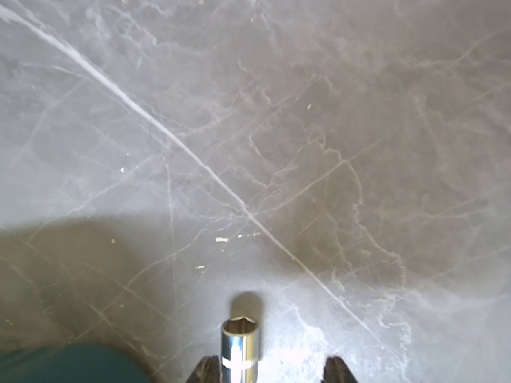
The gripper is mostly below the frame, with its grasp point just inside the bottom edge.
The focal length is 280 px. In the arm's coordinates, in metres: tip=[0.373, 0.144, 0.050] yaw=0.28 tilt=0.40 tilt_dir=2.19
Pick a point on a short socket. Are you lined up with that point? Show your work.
Short socket: at (240, 342)
Going straight down, the gripper lands at: (276, 316)
Error right in the image ≈ -0.016 m
Error up in the image ≈ -0.009 m
Image right, in the arm's axes = (cos(yaw), sin(yaw)) = (cos(0.28), sin(0.28)) = (0.961, 0.276)
Image up, in the arm's axes = (-sin(yaw), cos(yaw)) = (-0.276, 0.961)
Move = error right × image right + error up × image up = -0.016 × (0.961, 0.276) + (-0.009) × (-0.276, 0.961) = (-0.013, -0.013) m
New position = tip + move = (0.373, 0.144) + (-0.013, -0.013) = (0.360, 0.131) m
Length of the move = √((-0.013)² + (-0.013)²) = 0.018 m
Lined up (within 0.02 m)? 0.018 < 0.02, so yes
